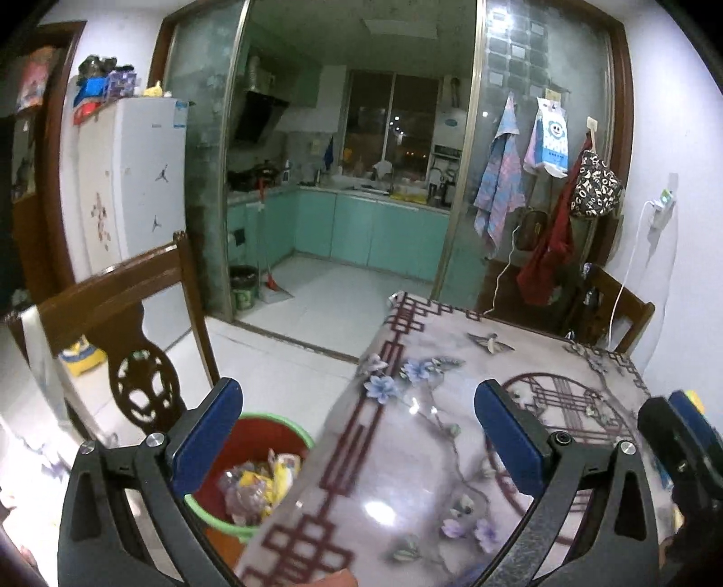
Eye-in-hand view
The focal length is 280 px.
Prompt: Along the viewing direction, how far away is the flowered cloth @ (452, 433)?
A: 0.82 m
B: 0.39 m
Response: B

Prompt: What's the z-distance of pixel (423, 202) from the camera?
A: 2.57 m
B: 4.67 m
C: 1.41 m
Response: A

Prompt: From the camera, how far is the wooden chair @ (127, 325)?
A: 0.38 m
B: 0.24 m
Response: A

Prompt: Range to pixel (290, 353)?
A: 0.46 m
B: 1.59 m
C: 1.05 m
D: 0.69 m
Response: B

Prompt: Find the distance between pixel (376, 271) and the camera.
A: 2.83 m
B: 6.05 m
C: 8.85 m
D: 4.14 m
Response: A

